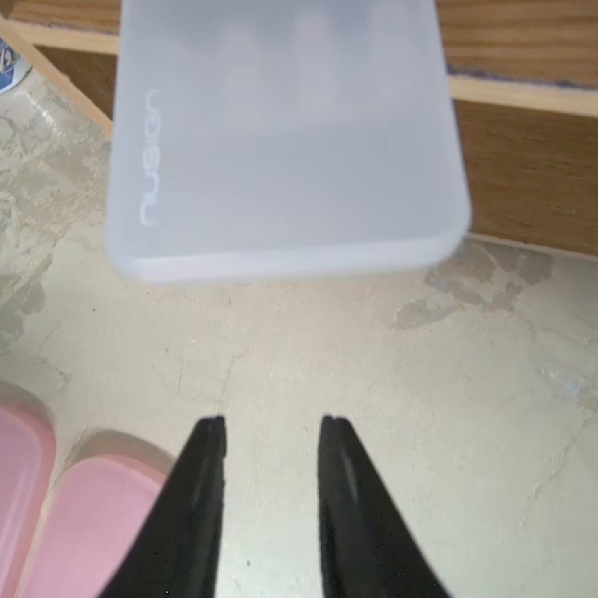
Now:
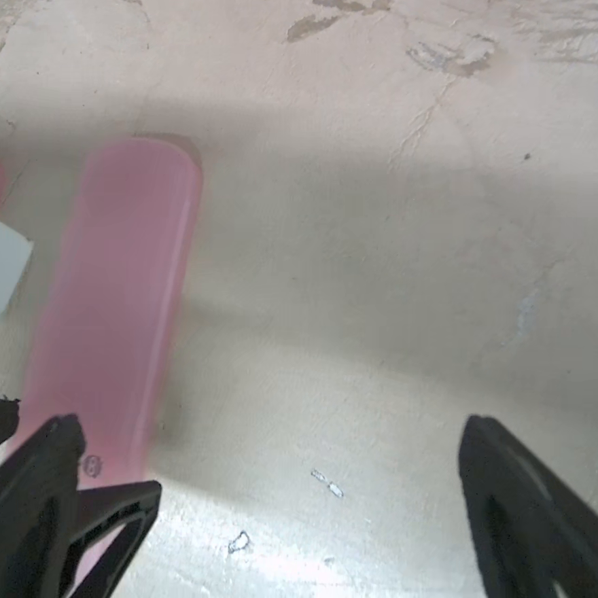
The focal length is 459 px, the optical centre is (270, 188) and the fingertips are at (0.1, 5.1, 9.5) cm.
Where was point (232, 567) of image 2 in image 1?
out of view
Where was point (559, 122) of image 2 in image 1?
out of view
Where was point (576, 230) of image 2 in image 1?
out of view
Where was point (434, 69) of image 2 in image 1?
[567, 399]
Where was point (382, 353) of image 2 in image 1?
out of view
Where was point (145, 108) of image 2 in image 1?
[228, 384]
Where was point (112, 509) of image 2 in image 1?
out of view
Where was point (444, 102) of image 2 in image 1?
[580, 444]
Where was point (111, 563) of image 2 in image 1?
out of view
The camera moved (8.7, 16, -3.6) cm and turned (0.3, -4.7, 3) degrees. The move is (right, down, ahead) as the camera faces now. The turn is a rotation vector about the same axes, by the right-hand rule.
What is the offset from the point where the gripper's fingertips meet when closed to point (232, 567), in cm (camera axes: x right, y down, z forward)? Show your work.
In image 1: out of view, so can't triangulate
Depth by eye ≈ 21.6 cm
Right of the camera ≈ -1.8 cm
Down from the camera ≈ 16.7 cm
From the fingertips = (right, down, depth) − fingertips = (-1.8, 16.7, 21.6) − (0.1, 5.1, 9.5) = (-1.9, 11.6, 12.1) cm
Between the fingers? no
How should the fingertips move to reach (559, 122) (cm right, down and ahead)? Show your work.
In image 1: out of view, so can't triangulate
Depth by eye ≈ 23.8 cm
Right of the camera ≈ 15.0 cm
Down from the camera ≈ -3.2 cm
From the fingertips = (right, down, depth) − fingertips = (15.0, -3.2, 23.8) − (0.1, 5.1, 9.5) = (14.9, -8.3, 14.3) cm
Between the fingers? no
